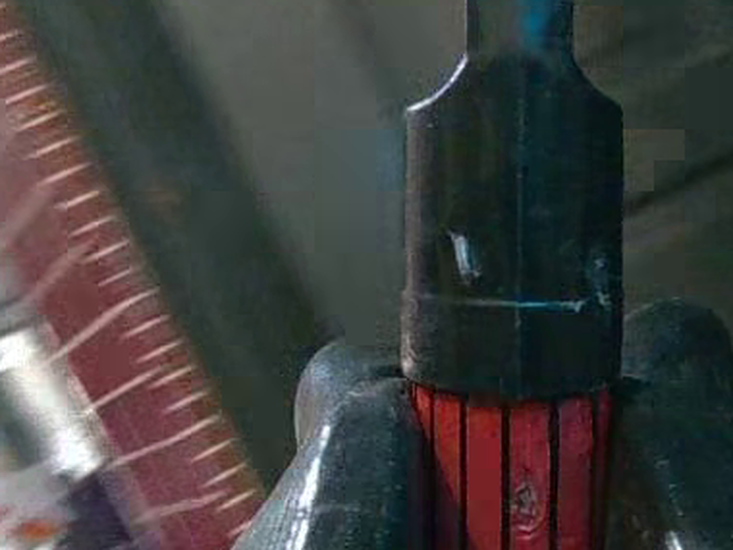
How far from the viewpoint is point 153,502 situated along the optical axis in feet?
2.046

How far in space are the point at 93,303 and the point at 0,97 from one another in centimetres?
15.4

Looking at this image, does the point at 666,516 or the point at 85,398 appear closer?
the point at 666,516

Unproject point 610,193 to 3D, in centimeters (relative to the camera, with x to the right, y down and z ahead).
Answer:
(2.3, -0.8, 7.4)

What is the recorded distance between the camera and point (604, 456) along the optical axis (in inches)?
3.01

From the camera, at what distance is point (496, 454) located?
75 mm

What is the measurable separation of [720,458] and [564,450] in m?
0.015

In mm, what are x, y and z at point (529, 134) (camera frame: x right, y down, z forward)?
(15, -13, 71)

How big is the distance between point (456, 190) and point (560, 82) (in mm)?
13

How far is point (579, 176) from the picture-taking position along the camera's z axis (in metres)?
0.072

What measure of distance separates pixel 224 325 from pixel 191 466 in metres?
0.106

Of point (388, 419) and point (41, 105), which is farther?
point (41, 105)

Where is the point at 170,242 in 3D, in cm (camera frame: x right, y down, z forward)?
(-13.4, -2.2, 56.3)

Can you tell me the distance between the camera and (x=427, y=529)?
81 millimetres

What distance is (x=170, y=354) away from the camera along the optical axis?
1.825 feet

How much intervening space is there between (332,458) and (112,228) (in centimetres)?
52.0

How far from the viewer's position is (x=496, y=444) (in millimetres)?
75

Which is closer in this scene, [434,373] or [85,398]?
[434,373]

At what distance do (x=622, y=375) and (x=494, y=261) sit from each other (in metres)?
0.020

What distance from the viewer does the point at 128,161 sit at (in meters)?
0.568

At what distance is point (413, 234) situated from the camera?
0.258ft
